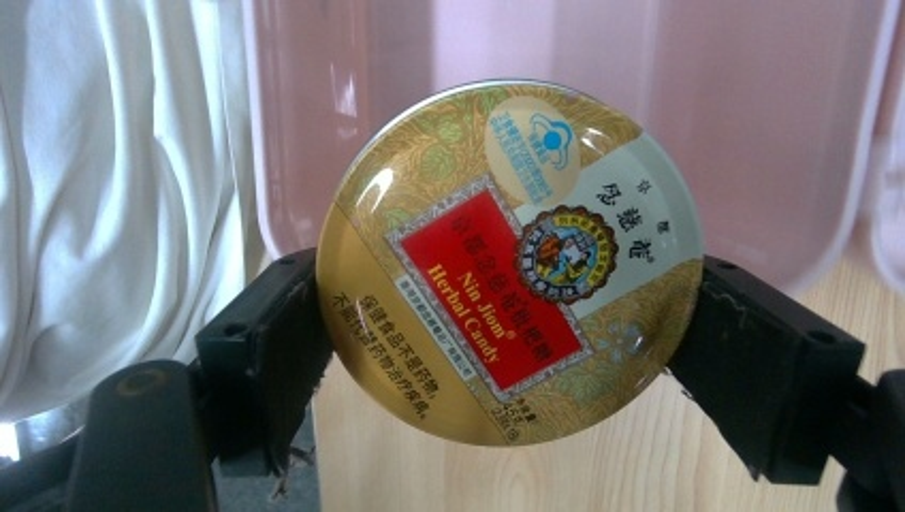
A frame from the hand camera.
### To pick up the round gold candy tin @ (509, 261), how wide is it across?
roughly 6.4 centimeters

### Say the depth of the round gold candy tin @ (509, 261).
roughly 7.7 centimeters

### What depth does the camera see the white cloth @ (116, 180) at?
roughly 23.6 centimeters

